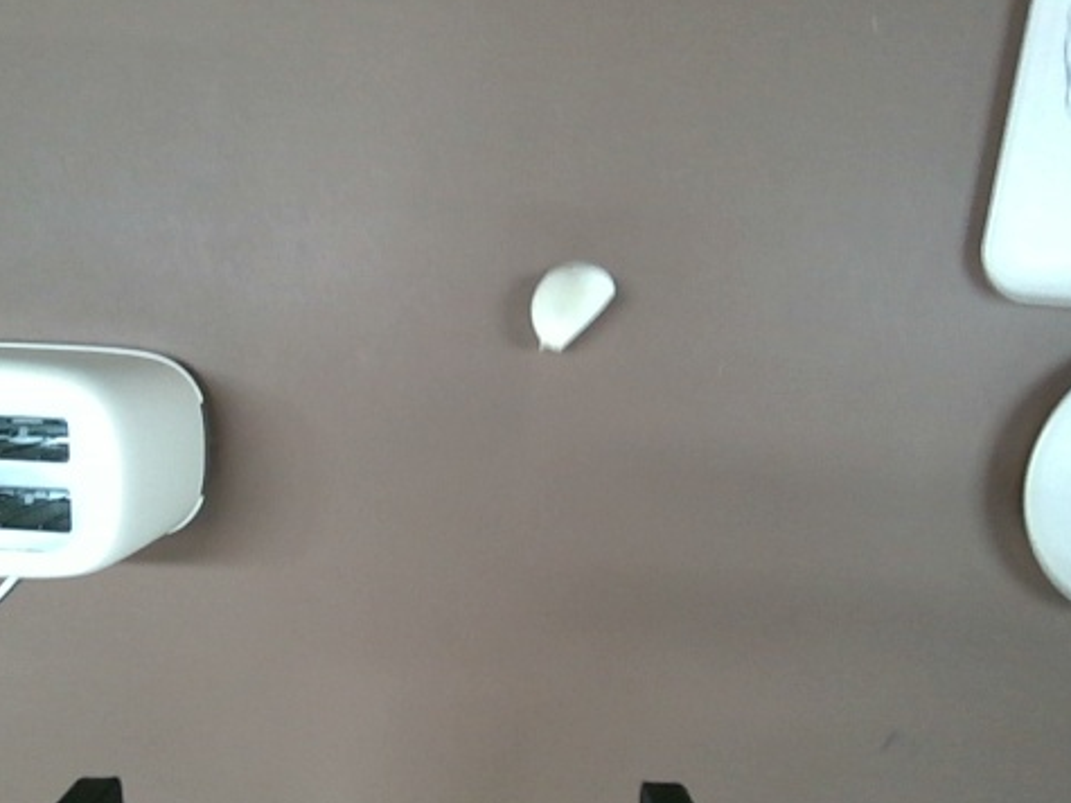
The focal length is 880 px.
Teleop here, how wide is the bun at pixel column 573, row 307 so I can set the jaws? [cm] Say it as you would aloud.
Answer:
seven centimetres
